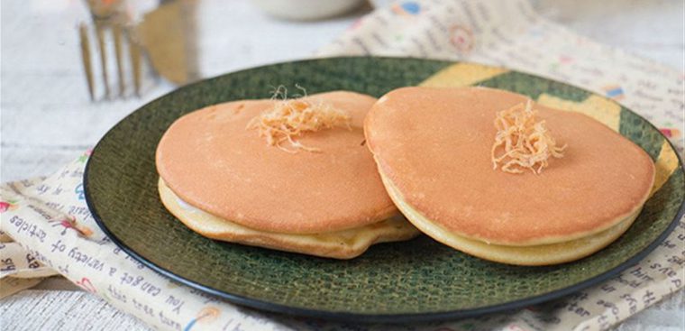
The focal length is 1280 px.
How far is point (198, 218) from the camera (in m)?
0.489
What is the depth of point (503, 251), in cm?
46.8
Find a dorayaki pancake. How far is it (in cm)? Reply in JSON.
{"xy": [497, 198], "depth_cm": 46.8}
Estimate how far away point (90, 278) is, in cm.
48.0
